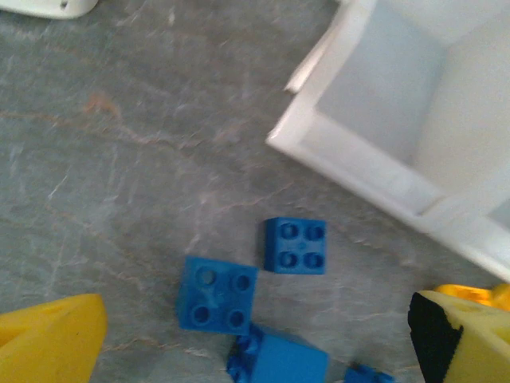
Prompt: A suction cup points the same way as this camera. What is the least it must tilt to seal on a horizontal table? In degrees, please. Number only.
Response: 20

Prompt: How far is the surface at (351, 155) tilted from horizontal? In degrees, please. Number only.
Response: 40

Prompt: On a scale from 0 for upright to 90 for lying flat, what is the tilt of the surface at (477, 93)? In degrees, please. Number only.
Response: 0

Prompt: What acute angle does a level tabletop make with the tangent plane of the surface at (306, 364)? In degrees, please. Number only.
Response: 1

